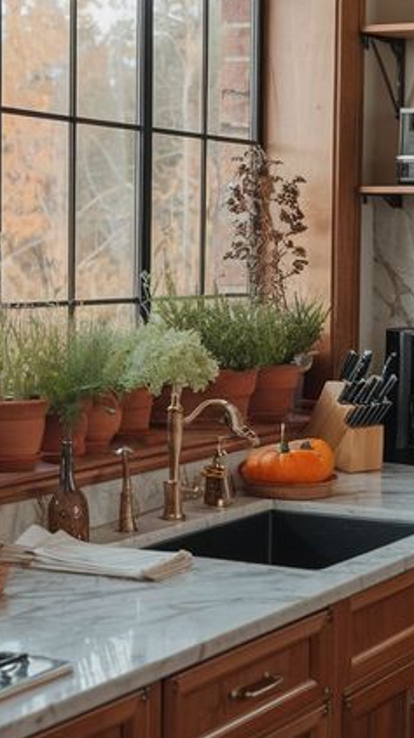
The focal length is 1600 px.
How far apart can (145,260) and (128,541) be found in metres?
0.98

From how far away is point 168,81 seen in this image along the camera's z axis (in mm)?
4018

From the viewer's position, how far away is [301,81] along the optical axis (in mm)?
4441

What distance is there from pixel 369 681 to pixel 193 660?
730 millimetres

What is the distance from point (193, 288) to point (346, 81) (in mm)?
772

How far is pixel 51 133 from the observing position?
355 centimetres

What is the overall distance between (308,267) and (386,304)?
33 centimetres

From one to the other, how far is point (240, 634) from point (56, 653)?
1.06 feet

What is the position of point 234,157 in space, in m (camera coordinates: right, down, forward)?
(0.08, -0.57, 4.35)

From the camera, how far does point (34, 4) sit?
3484 millimetres

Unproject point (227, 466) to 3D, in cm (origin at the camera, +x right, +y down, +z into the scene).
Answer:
(5, 23, 376)

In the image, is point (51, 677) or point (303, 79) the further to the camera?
point (303, 79)

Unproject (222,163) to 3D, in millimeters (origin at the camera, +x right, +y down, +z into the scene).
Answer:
(42, -549, 4294)

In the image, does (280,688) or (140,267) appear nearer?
(280,688)

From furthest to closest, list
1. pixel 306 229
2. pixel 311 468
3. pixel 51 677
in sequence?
pixel 306 229 > pixel 311 468 > pixel 51 677

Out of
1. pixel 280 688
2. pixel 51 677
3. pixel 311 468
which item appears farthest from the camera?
pixel 311 468

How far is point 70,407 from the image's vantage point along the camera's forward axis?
3180mm

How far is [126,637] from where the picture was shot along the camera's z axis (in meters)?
2.37

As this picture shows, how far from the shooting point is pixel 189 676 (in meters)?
2.34

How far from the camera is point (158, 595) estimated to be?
2668 millimetres

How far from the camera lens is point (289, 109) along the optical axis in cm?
446

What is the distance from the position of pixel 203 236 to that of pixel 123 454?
108cm

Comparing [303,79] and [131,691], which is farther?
[303,79]
